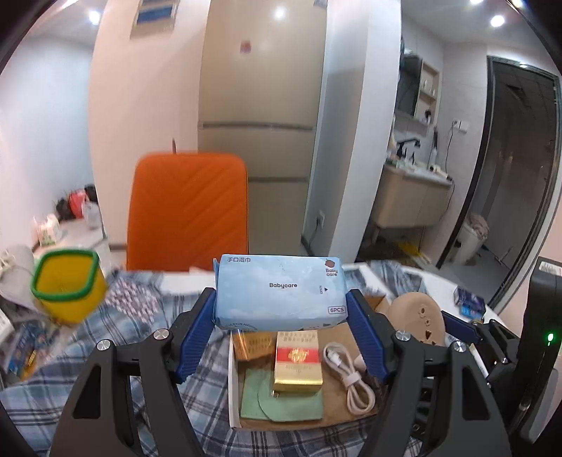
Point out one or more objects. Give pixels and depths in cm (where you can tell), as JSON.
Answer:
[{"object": "red-and-gold pack", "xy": [298, 362], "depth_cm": 22.1}, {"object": "white cable", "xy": [351, 379]}, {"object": "shallow cardboard box", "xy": [232, 386], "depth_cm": 18.1}, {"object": "green cloth", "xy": [281, 400], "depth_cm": 19.6}]

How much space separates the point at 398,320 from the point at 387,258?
1803mm

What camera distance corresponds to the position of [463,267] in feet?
5.580

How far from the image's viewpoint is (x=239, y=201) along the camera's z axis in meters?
0.506

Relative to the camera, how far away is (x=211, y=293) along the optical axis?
10.8 cm

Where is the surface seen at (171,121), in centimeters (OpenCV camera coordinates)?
(-68.3, -70.9, 109.4)

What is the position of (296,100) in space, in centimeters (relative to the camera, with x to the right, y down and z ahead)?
(7.1, -56.1, 77.9)

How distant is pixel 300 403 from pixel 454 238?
206.4 cm

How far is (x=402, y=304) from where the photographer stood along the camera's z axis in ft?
0.517

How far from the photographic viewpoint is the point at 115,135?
3.313 ft

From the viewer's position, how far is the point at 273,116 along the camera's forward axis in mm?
797

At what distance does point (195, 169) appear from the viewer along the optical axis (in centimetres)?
49.2

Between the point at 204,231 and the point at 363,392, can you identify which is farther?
the point at 204,231

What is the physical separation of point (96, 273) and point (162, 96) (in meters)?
1.268

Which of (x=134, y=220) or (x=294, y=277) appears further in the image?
(x=134, y=220)

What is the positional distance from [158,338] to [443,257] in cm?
222.4

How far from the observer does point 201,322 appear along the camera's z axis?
8.8cm

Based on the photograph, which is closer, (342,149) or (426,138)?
(342,149)
